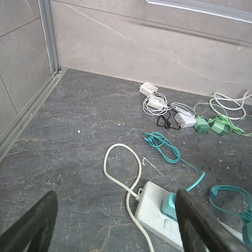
What is the separation between the fingertips and the white power strip at pixel (153, 209)? [mm] Format: JSON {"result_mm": 237}
